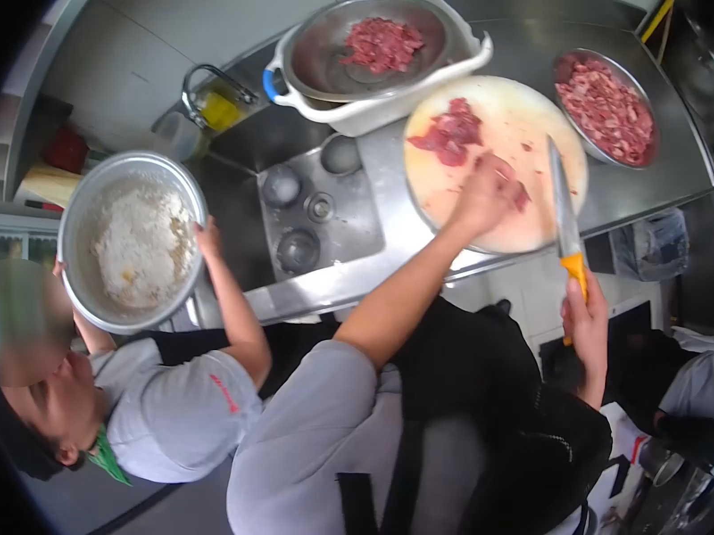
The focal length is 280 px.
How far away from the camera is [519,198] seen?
35.8cm

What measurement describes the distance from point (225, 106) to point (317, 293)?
24.49 inches

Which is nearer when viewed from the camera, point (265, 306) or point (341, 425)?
point (341, 425)

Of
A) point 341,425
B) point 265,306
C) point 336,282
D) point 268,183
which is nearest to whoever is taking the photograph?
point 341,425

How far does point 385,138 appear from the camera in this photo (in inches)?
22.68

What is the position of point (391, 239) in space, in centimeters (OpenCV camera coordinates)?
(7.3, -6.0, 58.3)

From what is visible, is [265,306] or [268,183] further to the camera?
[268,183]

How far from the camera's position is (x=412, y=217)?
582mm

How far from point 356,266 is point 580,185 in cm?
49.8

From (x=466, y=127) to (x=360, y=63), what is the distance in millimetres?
300

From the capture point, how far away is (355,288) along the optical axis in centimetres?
61.1

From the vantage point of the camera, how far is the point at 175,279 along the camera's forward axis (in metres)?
0.679

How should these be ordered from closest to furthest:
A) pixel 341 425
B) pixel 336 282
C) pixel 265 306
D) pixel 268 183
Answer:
pixel 341 425, pixel 336 282, pixel 265 306, pixel 268 183

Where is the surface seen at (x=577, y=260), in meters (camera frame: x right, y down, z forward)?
(0.316, -0.010, 0.302)

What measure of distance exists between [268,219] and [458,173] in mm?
831

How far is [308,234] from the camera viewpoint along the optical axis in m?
1.017

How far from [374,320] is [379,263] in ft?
0.885

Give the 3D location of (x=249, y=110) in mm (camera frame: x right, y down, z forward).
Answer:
(-338, -470, 688)

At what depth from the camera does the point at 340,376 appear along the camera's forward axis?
0.274m

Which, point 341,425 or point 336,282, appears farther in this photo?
point 336,282

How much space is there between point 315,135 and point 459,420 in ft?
3.567

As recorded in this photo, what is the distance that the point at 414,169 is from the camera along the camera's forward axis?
46.8 centimetres

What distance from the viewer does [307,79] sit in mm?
483
